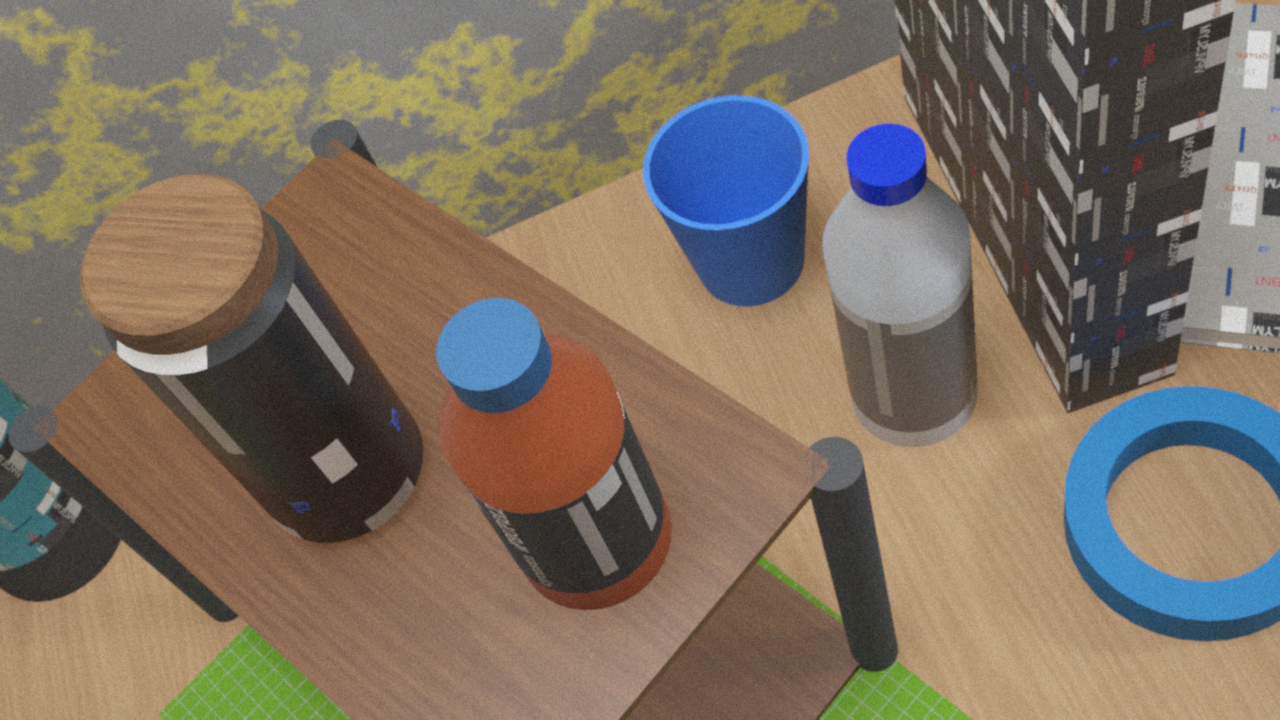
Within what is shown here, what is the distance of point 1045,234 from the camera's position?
0.656 meters

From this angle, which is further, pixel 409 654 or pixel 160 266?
pixel 409 654

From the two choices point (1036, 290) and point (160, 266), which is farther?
point (1036, 290)

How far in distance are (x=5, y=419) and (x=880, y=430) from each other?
0.401m

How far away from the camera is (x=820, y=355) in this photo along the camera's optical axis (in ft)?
2.546

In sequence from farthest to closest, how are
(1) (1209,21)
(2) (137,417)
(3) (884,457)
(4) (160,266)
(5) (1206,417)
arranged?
(3) (884,457), (5) (1206,417), (2) (137,417), (1) (1209,21), (4) (160,266)

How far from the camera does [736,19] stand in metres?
1.096

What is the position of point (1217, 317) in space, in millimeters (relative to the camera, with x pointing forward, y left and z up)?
(726, -266, 20)

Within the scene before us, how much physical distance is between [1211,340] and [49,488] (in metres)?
0.551

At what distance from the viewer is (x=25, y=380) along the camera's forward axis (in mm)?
1119

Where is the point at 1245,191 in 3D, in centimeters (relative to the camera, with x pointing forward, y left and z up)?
(75.7, -29.1, 8.1)

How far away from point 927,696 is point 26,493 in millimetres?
421

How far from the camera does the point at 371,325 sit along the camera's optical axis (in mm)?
613

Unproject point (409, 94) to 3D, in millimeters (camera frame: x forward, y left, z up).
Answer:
(1039, 152, 175)

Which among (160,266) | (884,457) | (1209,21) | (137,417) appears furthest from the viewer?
(884,457)

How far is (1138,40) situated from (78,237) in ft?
2.417

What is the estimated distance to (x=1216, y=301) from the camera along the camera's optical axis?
73.0cm

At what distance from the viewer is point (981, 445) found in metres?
0.734

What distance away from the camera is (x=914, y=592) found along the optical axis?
2.309ft

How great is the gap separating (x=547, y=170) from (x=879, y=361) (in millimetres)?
517

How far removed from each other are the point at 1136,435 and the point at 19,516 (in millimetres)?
512

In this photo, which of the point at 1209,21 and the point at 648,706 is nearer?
the point at 1209,21

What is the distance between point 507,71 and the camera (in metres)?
1.055
